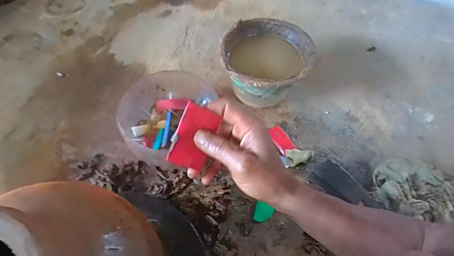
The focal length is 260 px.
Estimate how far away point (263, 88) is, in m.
0.671
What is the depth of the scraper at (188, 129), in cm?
29.5
